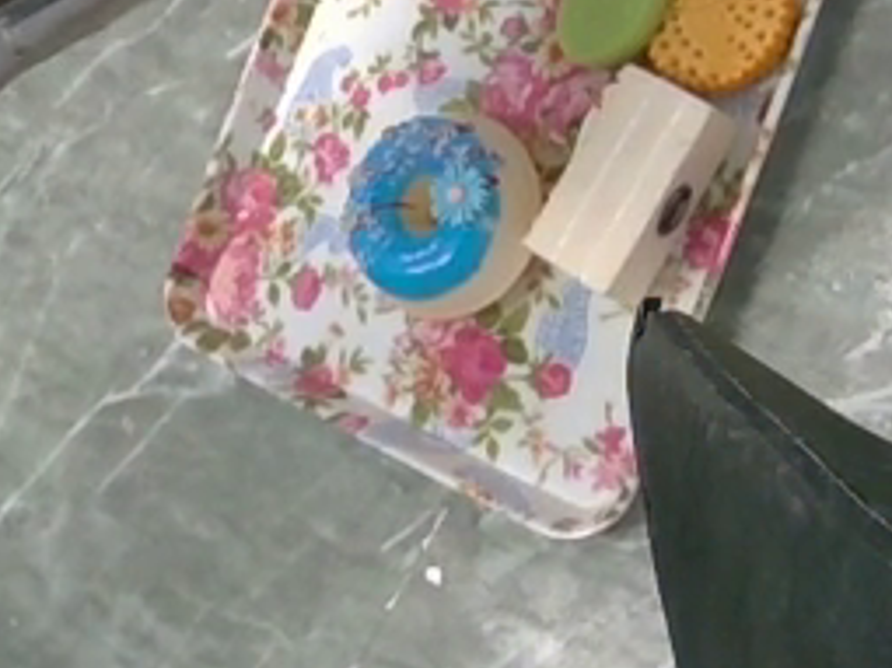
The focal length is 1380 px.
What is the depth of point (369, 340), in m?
0.490
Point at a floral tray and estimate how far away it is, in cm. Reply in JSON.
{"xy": [425, 15], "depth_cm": 51.0}
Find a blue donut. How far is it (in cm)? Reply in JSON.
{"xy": [425, 190], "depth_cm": 45.7}
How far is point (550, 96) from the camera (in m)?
0.466
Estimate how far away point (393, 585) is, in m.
0.463
